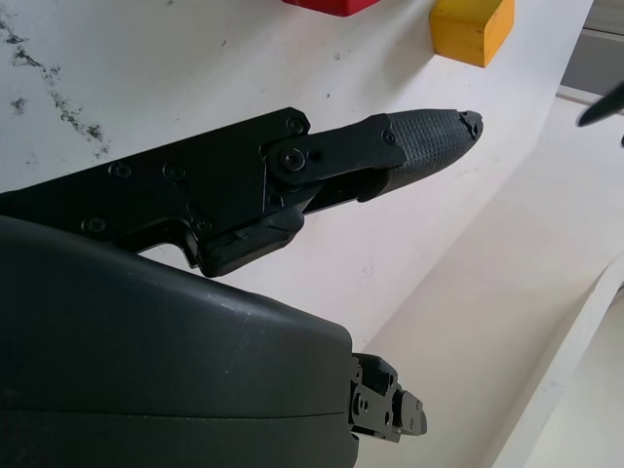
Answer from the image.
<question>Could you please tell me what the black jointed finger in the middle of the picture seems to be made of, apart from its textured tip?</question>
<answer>Black metal or hard plastic</answer>
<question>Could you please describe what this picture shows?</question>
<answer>A black robotic hand with jointed fingers is seen close up over a scuffed white surface, with a red object and a yellow block near the top edge.</answer>
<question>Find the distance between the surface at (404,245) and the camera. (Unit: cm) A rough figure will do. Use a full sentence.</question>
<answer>From where the picture was taken, the surface at (404,245) is about 53 centimeters away.</answer>
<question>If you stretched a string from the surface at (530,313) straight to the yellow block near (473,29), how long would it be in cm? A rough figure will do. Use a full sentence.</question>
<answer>The distance of the surface at (530,313) from the yellow block near (473,29) is about 75 centimeters.</answer>
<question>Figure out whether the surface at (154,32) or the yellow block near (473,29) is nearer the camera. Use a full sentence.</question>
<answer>Comparing the yellow block near (473,29) with the surface at (154,32), the nearer to the camera is the surface at (154,32).</answer>
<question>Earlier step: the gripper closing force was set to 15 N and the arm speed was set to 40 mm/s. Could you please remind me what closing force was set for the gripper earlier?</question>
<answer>The gripper closing force was set to 15 N.</answer>
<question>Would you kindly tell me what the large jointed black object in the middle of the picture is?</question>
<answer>A robotic gripper finger</answer>
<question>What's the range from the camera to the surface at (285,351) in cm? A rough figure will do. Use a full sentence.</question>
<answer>The surface at (285,351) has a depth from the camera of 8 centimeters.</answer>
